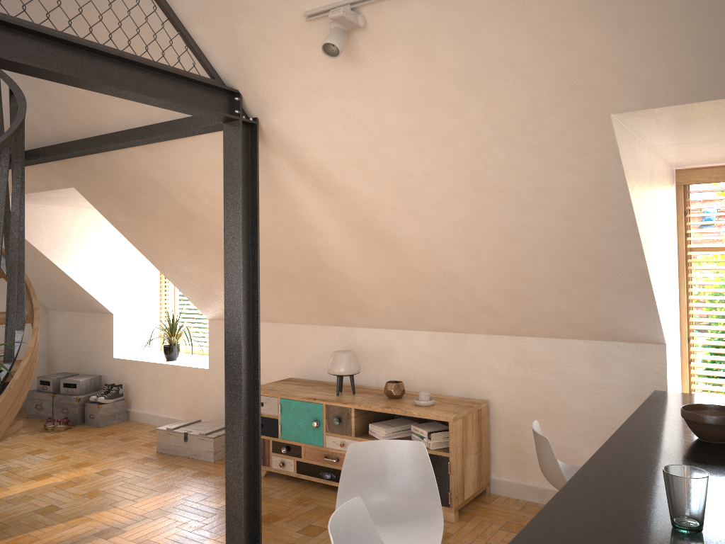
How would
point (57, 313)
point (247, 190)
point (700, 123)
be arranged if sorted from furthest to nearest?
1. point (57, 313)
2. point (247, 190)
3. point (700, 123)

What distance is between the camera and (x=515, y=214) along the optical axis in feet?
10.8

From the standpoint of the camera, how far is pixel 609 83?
8.26 ft

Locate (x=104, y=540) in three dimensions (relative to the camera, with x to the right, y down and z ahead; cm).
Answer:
(-149, 171, 362)

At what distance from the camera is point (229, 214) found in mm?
3353

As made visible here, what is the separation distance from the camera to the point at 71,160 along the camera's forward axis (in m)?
4.48

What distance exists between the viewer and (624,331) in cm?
377

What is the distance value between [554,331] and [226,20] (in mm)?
2689

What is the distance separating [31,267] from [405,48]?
208 inches

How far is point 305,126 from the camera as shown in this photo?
3347 mm

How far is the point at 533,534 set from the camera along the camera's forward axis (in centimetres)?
152

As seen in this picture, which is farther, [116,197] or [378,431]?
[116,197]

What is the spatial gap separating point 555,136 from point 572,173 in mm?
234

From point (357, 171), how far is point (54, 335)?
5410 millimetres

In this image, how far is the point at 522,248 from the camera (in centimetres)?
350

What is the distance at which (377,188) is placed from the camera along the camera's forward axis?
3533mm

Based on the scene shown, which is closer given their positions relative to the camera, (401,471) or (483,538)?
(401,471)

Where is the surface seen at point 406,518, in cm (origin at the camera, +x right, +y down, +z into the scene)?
(16, 103, 237)

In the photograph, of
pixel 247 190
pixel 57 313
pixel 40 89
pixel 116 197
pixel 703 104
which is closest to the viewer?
pixel 703 104

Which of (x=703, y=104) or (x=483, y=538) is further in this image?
(x=483, y=538)

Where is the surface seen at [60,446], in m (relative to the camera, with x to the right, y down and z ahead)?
(-2.67, 1.78, 5.55)

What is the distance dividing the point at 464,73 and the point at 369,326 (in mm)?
2563

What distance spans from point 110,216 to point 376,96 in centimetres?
286
